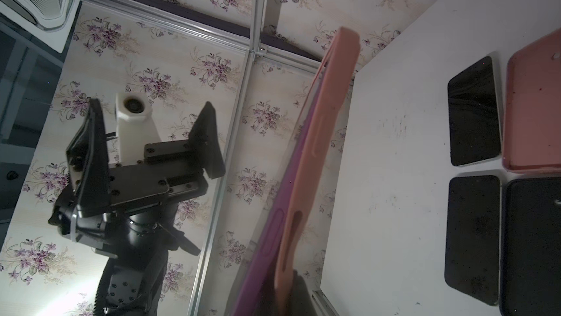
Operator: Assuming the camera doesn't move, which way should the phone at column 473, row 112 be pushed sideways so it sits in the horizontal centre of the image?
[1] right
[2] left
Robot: [2]
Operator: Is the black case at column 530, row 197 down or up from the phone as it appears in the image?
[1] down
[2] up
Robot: [1]
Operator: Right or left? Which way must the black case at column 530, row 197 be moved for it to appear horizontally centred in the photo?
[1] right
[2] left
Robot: [2]
